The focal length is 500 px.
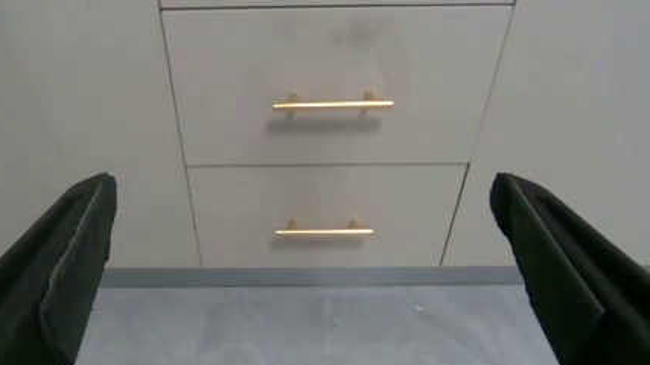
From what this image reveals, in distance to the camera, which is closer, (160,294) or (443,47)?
(443,47)

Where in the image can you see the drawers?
(335,85)

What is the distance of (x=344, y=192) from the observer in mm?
717

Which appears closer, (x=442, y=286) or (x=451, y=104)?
(x=451, y=104)

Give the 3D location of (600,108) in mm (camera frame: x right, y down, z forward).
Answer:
(340, -91, 661)

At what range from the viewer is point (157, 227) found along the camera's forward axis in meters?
0.739

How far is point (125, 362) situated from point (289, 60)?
55.6 centimetres

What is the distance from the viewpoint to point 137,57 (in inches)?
22.13

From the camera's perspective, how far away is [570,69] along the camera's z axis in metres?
0.620

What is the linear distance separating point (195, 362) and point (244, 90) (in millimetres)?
458

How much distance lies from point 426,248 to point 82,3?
1.941 ft

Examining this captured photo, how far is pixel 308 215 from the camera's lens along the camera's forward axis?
0.741 meters

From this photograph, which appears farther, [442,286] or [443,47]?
[442,286]

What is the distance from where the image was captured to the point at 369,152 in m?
0.677

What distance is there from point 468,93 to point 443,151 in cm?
8.9

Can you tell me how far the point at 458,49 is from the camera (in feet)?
1.937

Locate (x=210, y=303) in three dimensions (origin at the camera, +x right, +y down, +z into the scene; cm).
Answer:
(-20.6, 21.7, 86.4)

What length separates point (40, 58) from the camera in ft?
1.807
